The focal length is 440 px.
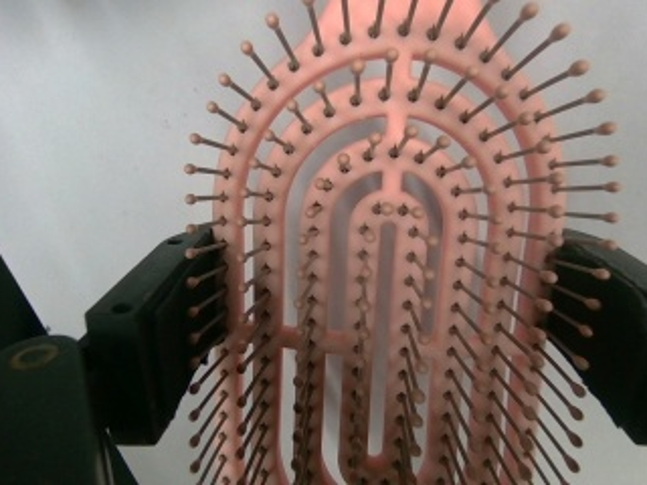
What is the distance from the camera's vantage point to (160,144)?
0.435 feet

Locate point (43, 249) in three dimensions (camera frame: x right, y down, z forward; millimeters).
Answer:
(-89, 2, 143)

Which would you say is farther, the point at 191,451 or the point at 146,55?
the point at 191,451

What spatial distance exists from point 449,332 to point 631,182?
78mm

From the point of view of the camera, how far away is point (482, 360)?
0.267ft

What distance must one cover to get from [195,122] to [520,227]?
3.76 inches

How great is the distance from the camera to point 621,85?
0.373 ft

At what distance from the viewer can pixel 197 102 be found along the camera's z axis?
0.423 ft

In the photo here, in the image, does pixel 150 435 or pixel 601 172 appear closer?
pixel 150 435

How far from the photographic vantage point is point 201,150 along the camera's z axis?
131 mm

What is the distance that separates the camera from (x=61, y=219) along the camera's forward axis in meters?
0.141

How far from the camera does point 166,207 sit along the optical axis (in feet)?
0.445

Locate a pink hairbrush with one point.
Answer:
(391, 294)

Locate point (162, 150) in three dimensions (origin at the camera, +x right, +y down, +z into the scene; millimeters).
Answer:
(-48, -27, 133)

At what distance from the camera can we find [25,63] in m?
0.133

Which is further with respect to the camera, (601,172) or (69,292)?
(69,292)

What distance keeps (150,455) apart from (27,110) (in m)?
0.118

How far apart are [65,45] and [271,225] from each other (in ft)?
0.314
